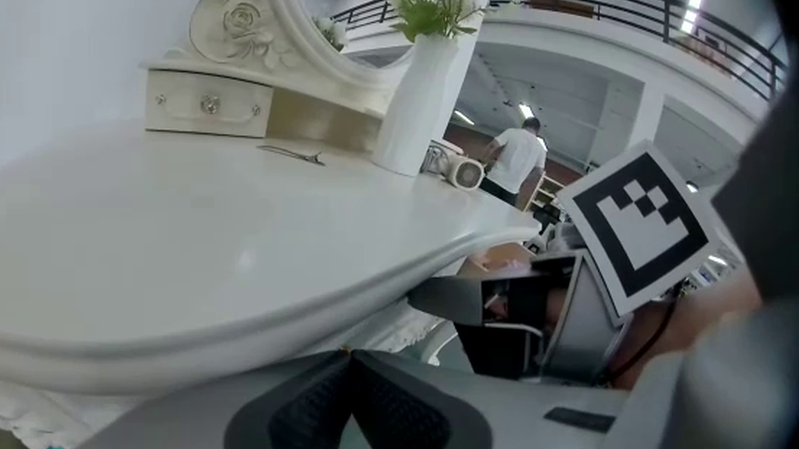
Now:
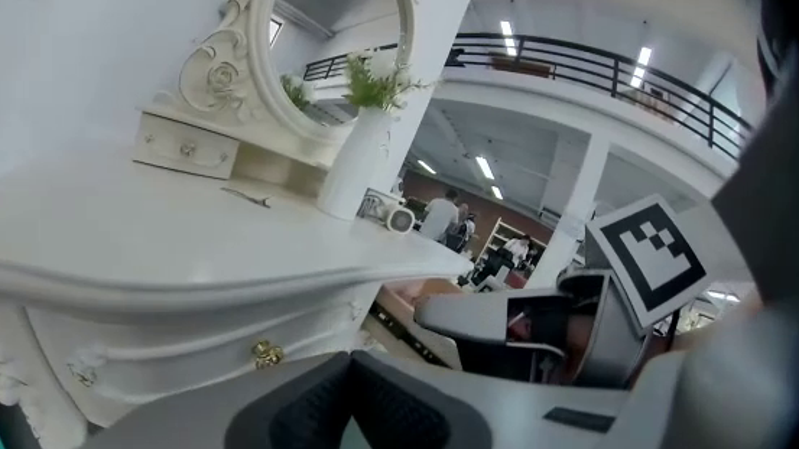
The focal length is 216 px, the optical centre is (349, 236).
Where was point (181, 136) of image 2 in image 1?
[200, 89]
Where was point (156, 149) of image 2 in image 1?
[171, 110]
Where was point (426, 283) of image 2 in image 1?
[492, 250]
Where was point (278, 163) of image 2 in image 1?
[318, 116]
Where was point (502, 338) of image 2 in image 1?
on the gripper
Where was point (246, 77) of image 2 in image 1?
[269, 17]
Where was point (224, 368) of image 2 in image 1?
hidden
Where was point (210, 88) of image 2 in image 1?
[228, 35]
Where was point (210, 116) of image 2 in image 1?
[232, 67]
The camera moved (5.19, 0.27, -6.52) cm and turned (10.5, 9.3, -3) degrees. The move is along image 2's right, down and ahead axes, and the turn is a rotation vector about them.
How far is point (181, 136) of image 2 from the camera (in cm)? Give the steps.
In image 1: (200, 89)
Lens distortion: too large to triangulate
Estimated depth ≈ 27.3 cm
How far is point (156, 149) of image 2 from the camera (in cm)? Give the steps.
In image 1: (171, 110)
Lens distortion: too large to triangulate
Estimated depth ≈ 25.9 cm
